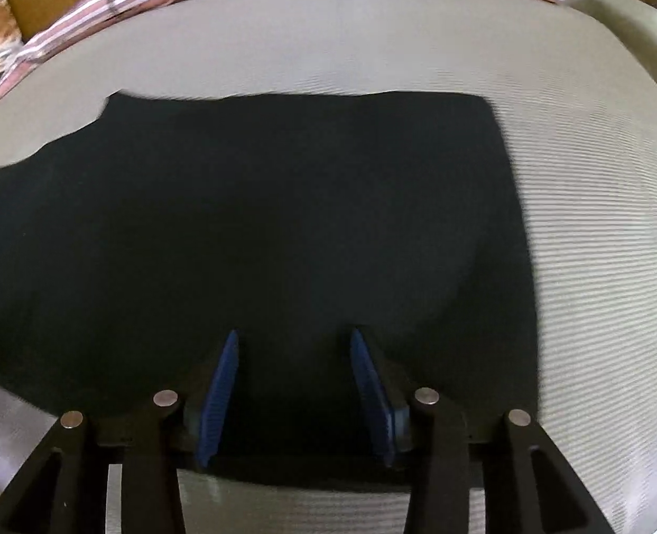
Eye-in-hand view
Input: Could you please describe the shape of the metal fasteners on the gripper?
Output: The metal fasteners are round.
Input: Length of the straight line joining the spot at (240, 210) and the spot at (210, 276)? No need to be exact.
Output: Looks like 35 millimeters.
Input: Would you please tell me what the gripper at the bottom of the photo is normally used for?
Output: It is normally used for grasping and holding objects.
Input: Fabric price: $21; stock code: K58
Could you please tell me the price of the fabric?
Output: It is $21.
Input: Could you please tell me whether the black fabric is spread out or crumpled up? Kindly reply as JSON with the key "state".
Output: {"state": "spread out"}
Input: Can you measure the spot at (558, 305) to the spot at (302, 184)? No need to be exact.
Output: roughly 140 millimeters
